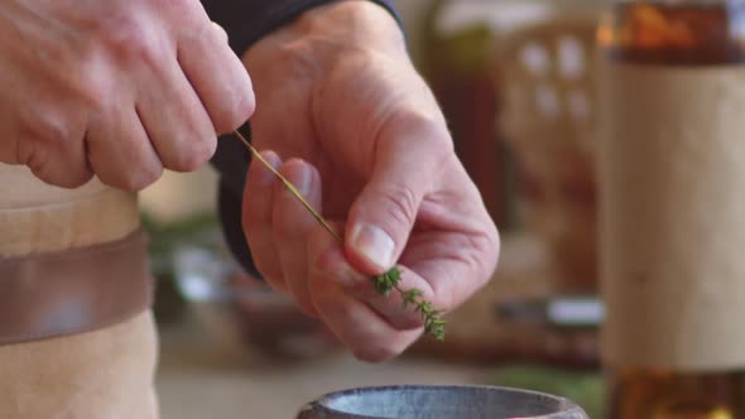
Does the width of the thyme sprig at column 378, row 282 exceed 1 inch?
Nope

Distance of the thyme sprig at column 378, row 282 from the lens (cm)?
92.0 centimetres

